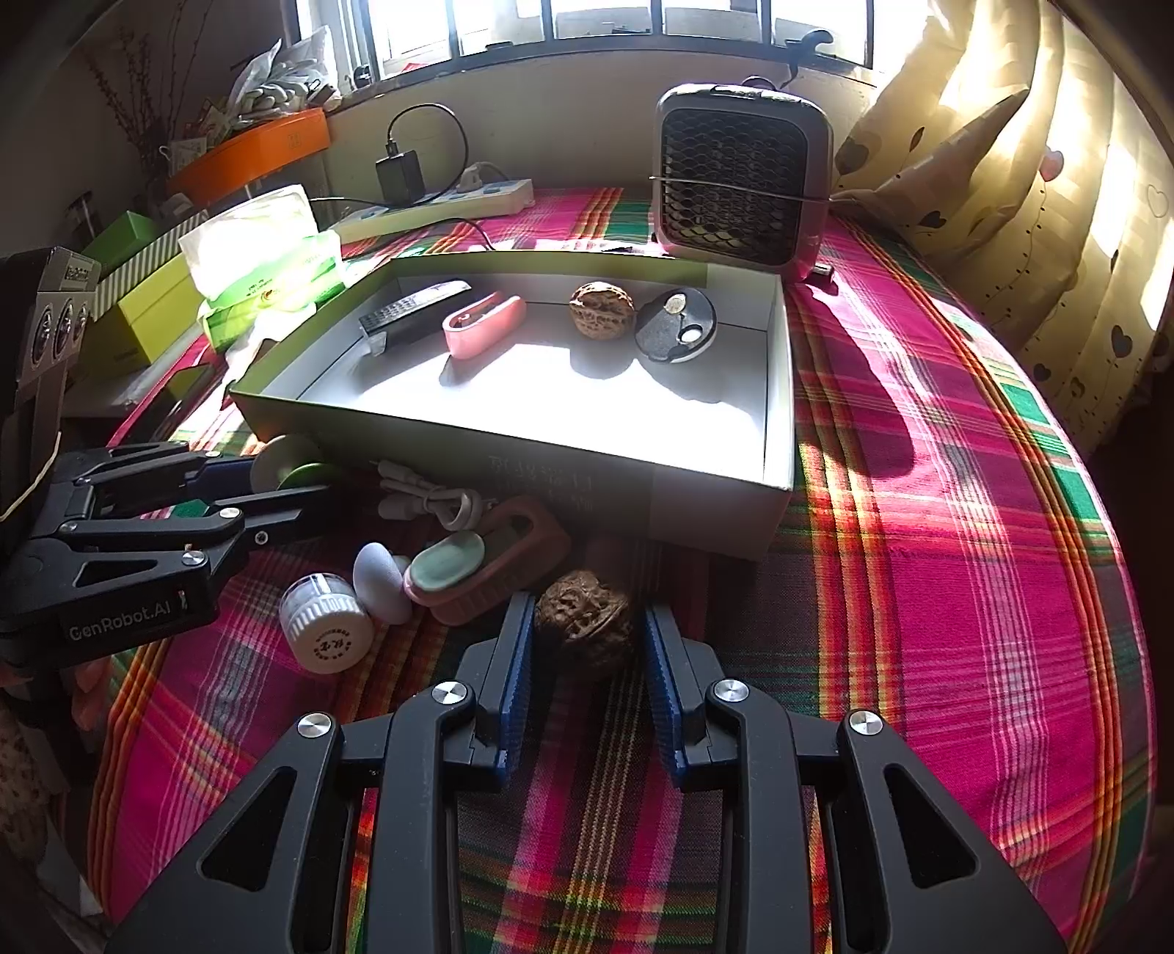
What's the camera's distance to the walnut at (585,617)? 0.106m
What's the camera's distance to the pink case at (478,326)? 0.209m
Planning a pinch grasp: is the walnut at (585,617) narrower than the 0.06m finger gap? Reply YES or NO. YES
